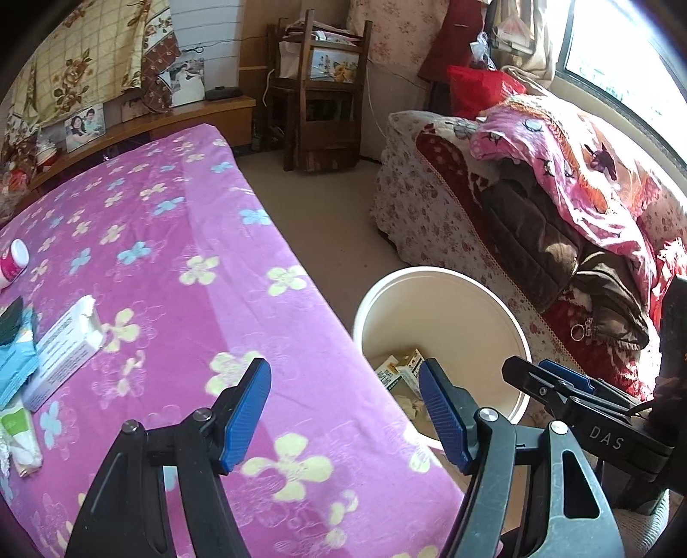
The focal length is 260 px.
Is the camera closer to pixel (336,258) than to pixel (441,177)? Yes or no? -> No.
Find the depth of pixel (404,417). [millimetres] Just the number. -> 161
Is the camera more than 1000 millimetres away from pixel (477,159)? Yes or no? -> No.
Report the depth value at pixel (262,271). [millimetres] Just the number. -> 222
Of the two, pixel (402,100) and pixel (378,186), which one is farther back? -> pixel (402,100)
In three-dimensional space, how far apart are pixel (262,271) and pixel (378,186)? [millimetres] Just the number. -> 785
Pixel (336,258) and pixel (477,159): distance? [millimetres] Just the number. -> 554
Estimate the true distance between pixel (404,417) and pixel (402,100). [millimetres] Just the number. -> 1572
